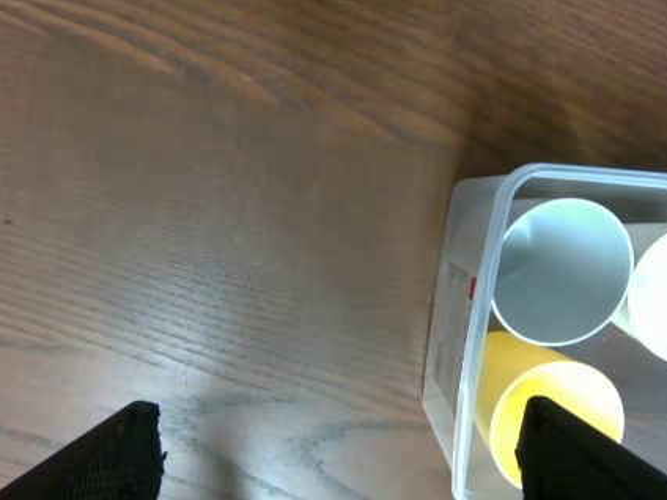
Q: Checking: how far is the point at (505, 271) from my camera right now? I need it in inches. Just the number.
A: 13.6
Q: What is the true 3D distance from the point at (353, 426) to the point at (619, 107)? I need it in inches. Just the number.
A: 11.1
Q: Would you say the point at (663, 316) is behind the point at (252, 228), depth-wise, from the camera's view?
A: No.
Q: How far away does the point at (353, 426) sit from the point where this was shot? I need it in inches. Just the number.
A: 14.0
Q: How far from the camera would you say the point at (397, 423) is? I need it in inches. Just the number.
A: 14.2
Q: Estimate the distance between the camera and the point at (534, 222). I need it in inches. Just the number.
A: 12.7
